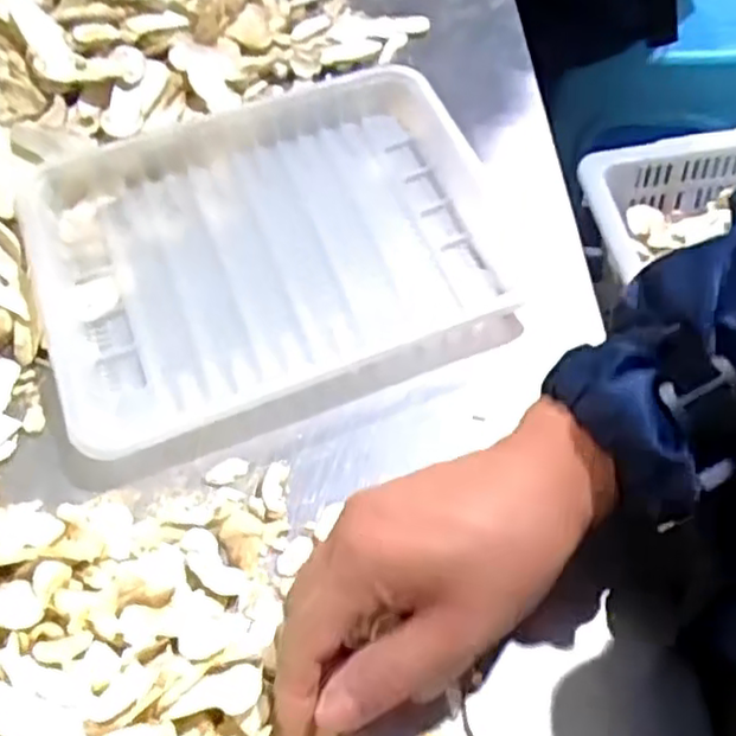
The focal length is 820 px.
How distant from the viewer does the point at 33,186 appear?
0.484 meters

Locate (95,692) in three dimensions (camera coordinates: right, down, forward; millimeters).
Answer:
(-109, 130, 327)

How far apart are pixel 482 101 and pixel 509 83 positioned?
22 millimetres

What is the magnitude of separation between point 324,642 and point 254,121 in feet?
1.086

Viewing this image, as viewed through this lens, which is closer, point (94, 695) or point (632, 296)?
point (94, 695)

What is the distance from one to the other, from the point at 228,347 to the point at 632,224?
0.659 meters

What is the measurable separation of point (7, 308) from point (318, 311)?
17.5 cm

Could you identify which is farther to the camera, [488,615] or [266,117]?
[266,117]

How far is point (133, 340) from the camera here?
1.502 feet

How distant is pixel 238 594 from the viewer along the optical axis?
37.0 cm

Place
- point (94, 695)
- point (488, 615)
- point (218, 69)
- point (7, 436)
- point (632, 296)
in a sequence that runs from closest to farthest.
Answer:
point (488, 615) → point (94, 695) → point (632, 296) → point (7, 436) → point (218, 69)

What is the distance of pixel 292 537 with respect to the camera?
39.0 centimetres

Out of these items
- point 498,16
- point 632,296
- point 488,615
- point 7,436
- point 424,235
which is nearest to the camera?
point 488,615

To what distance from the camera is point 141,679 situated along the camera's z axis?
33.5 centimetres

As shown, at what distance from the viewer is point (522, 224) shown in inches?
19.14

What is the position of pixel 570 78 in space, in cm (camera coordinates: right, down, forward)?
(22.2, -31.7, 90.7)

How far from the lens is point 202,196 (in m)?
0.504

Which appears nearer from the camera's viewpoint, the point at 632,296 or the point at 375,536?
the point at 375,536

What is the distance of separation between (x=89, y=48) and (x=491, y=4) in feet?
0.955

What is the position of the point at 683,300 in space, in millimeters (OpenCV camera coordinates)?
(129, -28, 338)

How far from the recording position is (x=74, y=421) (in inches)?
16.29

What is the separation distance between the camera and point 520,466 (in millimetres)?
312

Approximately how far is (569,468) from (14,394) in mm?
305
